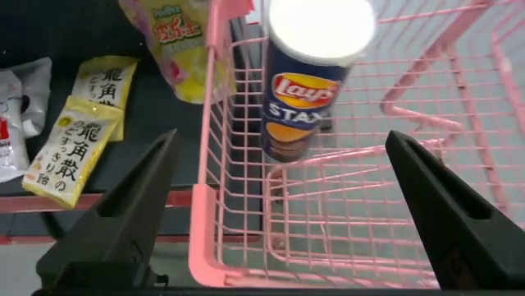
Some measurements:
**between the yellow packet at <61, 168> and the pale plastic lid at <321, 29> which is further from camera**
yellow packet

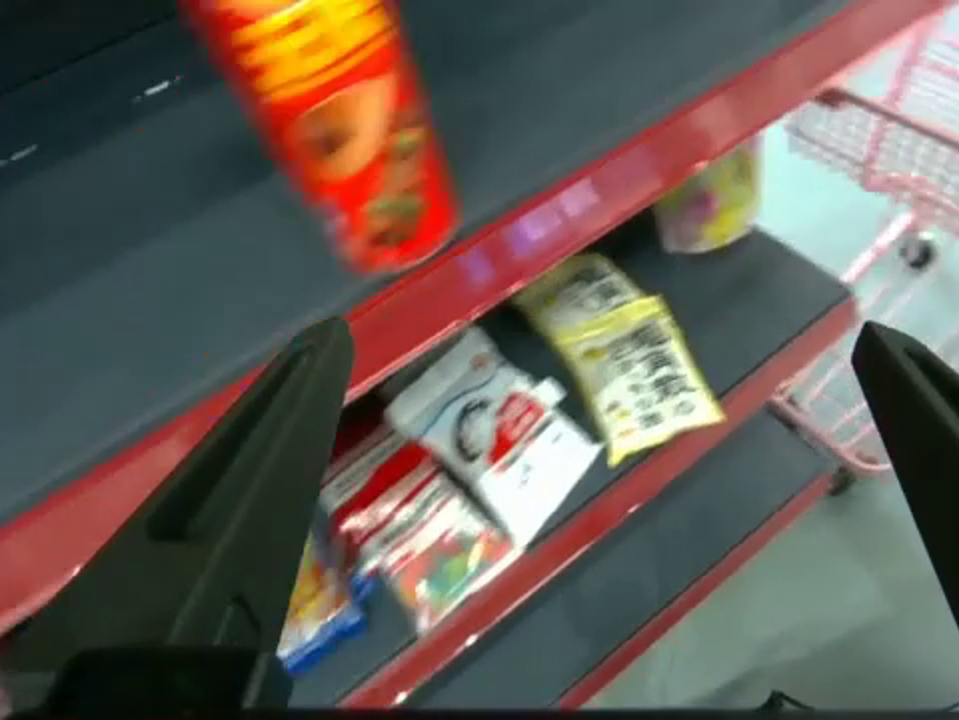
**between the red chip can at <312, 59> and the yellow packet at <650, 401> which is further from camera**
yellow packet

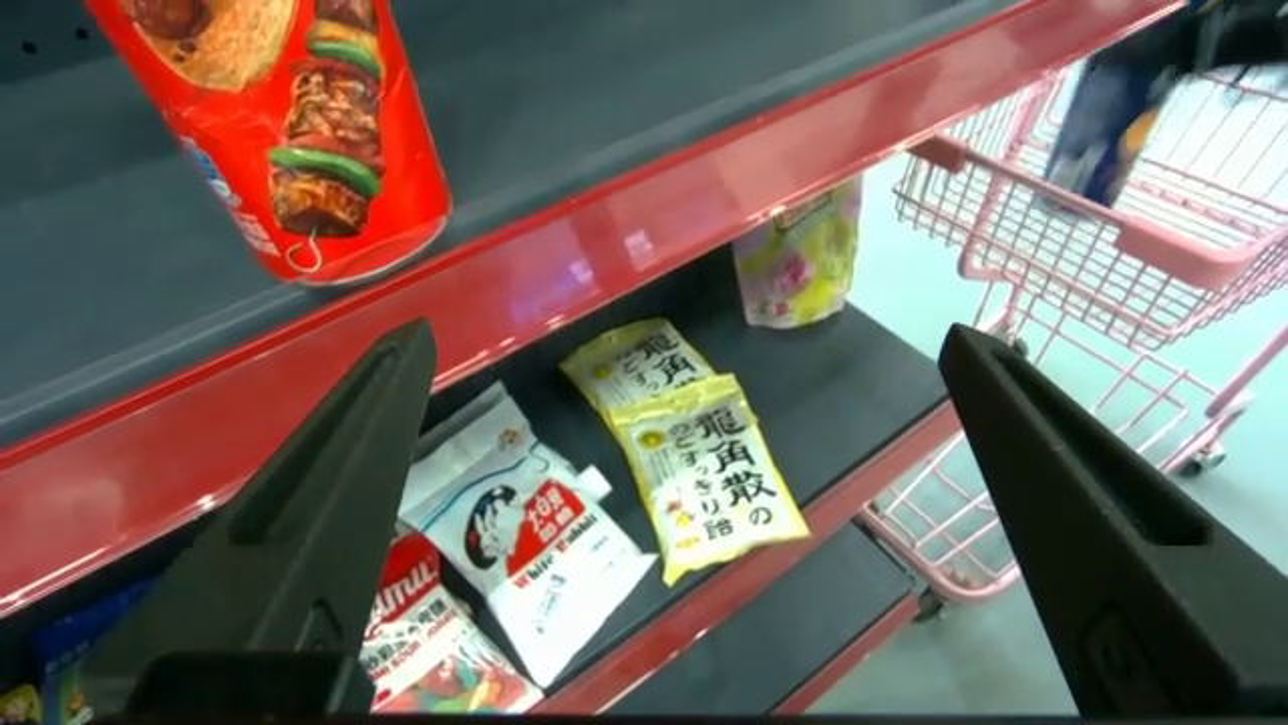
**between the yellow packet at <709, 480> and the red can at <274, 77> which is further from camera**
yellow packet

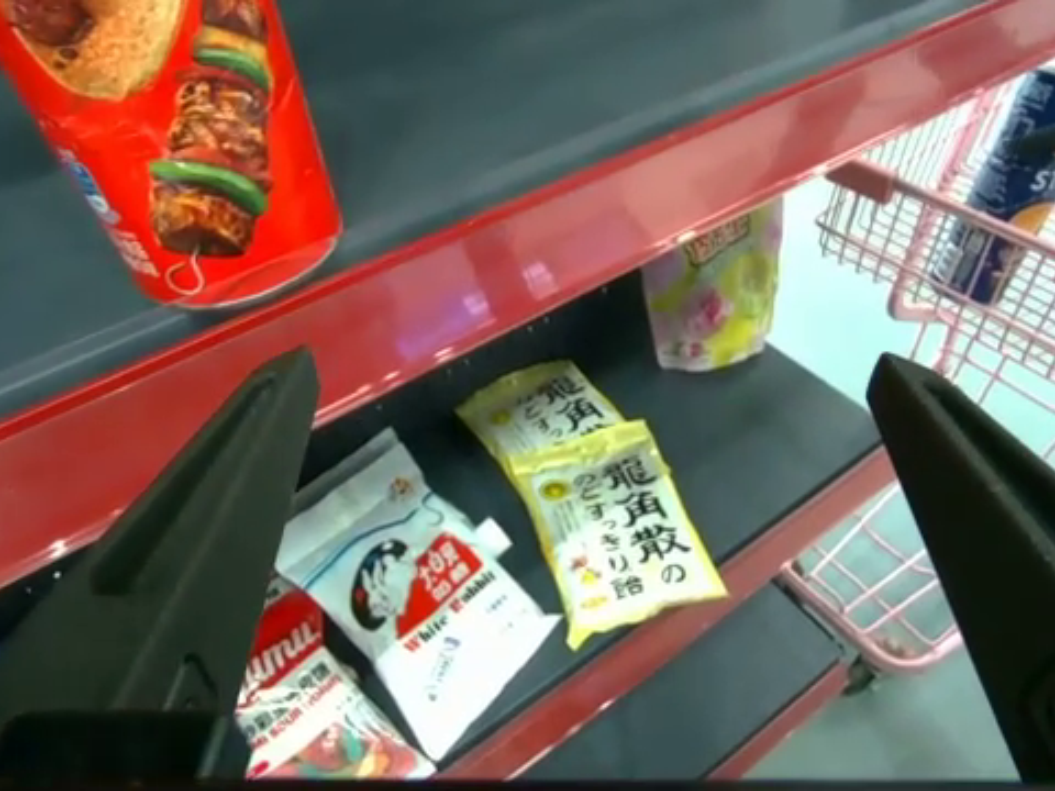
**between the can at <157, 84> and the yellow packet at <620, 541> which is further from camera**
yellow packet

